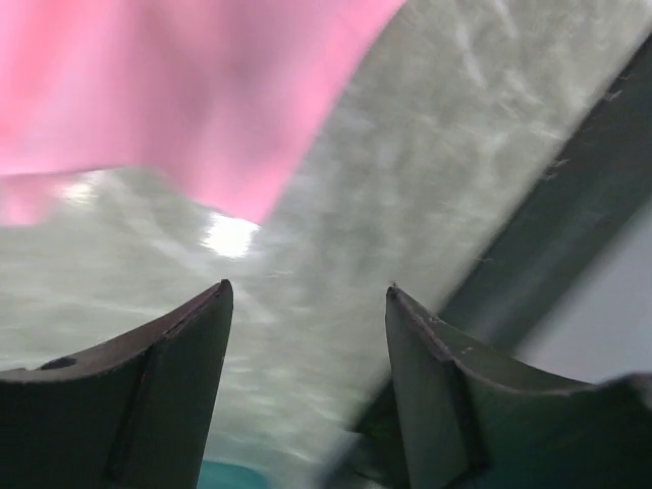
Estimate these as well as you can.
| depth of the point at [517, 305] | 0.329 meters |
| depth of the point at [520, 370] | 0.076 meters |
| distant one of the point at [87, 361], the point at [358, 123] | the point at [358, 123] |
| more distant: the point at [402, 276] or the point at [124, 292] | the point at [402, 276] |
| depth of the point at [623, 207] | 0.307 meters |
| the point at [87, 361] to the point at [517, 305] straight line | 0.327 meters |
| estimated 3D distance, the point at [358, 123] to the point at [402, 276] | 0.117 meters |
